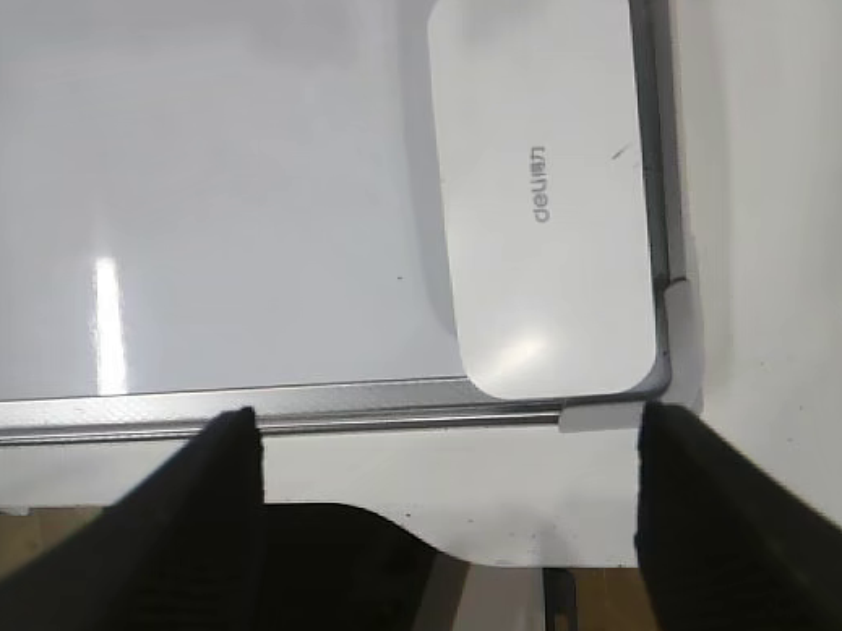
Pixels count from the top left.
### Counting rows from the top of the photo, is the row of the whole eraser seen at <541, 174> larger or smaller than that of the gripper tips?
smaller

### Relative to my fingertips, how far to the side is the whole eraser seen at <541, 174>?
right: 3.3cm

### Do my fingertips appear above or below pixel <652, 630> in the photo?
above

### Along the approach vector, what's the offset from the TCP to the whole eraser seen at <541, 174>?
around 14.1cm

